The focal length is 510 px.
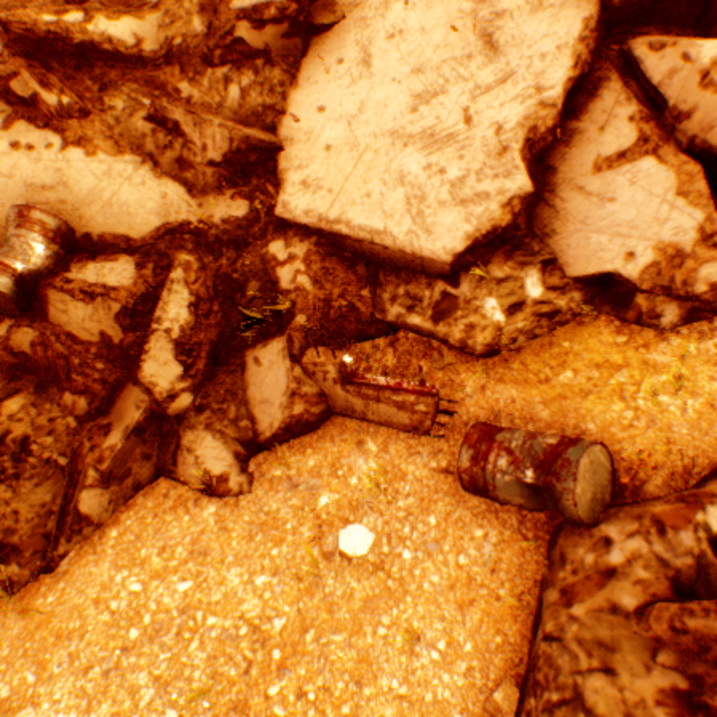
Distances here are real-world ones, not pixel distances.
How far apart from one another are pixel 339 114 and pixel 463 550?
399 centimetres

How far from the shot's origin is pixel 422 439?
432 centimetres

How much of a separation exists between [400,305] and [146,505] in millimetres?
2723

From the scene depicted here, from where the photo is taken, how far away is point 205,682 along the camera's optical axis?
360 cm

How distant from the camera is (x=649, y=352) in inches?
152

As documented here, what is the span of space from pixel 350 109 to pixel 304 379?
8.62 ft

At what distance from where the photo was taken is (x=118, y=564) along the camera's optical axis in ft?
13.6

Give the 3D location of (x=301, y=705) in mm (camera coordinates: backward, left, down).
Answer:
(-3507, 356, 2195)

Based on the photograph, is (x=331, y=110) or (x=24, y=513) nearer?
(x=24, y=513)

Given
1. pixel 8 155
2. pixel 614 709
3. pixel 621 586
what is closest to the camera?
pixel 614 709

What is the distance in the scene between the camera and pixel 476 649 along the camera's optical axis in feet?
11.6

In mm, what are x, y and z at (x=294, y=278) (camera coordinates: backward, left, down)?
(-4762, 588, -769)

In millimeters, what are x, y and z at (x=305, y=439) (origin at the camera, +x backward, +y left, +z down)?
(-4550, 447, 683)

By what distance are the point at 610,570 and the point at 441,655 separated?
1262 millimetres

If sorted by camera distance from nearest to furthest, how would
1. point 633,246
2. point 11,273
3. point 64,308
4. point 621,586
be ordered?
point 621,586 → point 633,246 → point 11,273 → point 64,308

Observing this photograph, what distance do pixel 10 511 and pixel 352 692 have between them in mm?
3052

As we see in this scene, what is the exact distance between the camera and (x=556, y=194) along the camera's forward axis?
14.0ft

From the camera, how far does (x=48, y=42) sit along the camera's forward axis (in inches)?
194

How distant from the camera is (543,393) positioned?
13.6 feet

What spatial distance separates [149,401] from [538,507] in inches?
126

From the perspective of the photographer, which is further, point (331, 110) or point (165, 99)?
point (165, 99)

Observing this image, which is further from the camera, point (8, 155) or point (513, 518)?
point (8, 155)

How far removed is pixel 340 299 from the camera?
473cm
